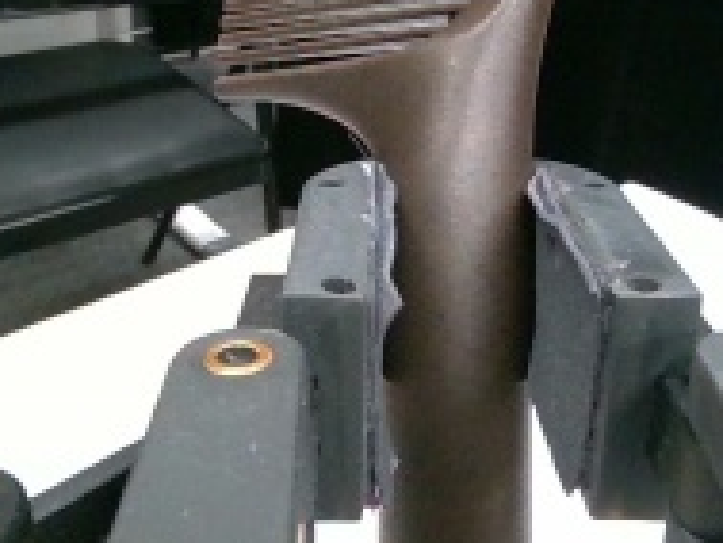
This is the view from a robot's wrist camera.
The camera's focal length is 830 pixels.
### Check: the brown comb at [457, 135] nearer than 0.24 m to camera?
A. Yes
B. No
A

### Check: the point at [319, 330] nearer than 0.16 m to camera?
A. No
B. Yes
B

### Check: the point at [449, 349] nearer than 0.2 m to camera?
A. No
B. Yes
B

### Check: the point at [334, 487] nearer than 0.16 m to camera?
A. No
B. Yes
B

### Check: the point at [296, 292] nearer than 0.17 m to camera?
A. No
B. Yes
B

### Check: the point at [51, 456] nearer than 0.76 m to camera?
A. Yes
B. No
A

